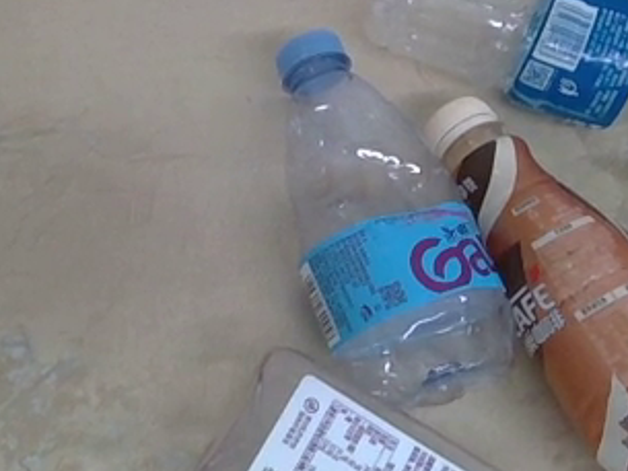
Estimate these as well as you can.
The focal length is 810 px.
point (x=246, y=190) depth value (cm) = 36.2
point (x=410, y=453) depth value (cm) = 28.4
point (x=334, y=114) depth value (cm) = 33.5
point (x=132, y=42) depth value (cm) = 38.9
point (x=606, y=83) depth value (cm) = 35.0
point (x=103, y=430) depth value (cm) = 31.3
